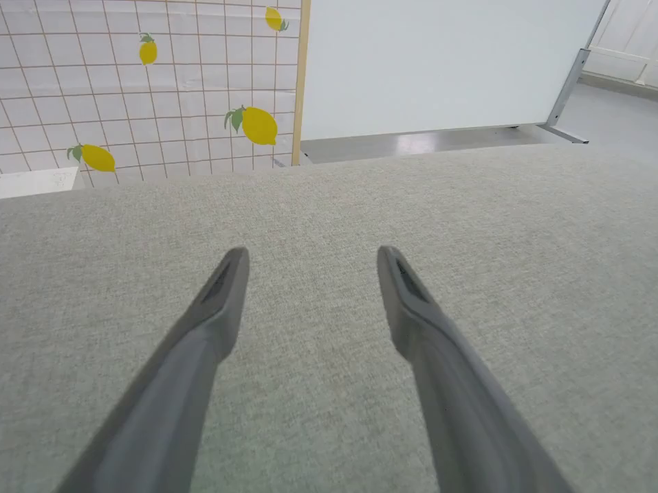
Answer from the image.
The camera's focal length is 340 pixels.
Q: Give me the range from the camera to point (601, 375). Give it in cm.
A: That's 15.4 centimeters.
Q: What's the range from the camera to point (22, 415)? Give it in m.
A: 0.104 meters.
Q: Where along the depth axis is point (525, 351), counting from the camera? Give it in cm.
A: It's 15.8 centimeters away.
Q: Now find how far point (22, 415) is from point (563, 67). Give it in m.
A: My estimate is 1.705 meters.
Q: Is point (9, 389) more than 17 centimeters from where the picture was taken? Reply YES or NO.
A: NO.
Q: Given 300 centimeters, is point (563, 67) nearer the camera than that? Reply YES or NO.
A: YES.
